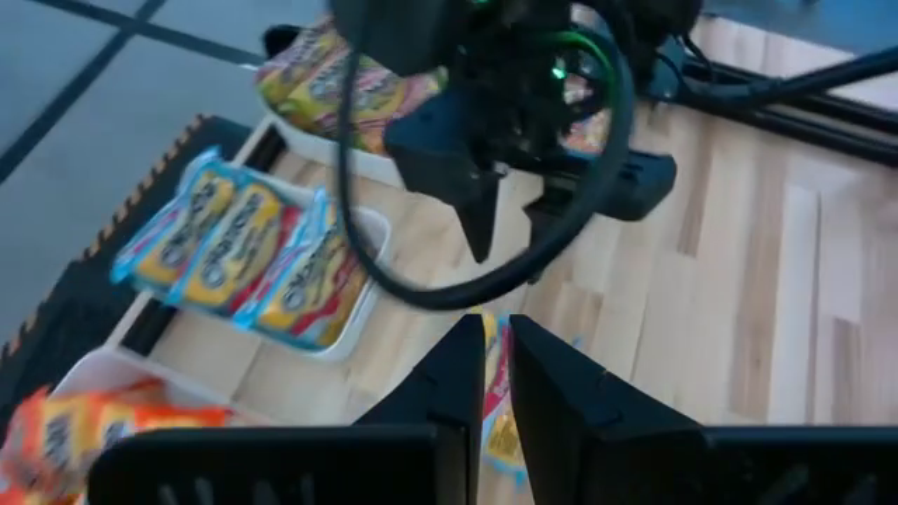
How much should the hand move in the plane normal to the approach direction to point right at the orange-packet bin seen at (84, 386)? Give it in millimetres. You'd move 296 millimetres to the left and 158 millimetres down.
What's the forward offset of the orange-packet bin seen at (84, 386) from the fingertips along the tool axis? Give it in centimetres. The orange-packet bin seen at (84, 386): 19.5 centimetres.
